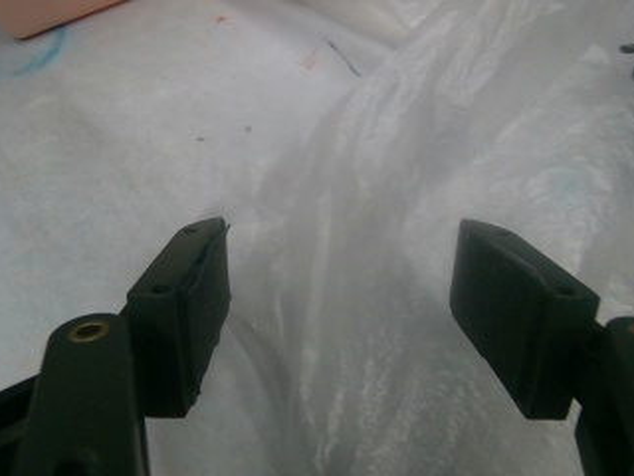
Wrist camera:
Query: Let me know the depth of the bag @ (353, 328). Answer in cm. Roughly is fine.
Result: About 11 centimetres.
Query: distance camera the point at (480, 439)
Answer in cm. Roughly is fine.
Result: I'd say 10 centimetres.
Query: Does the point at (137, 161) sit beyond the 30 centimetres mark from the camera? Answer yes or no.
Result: No.
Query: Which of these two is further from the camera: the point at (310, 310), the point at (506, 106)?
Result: The point at (506, 106) is the more distant one.
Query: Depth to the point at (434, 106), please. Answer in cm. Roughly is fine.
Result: I'd say 14 centimetres.
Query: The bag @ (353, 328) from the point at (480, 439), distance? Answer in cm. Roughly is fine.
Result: They're about 4 centimetres apart.
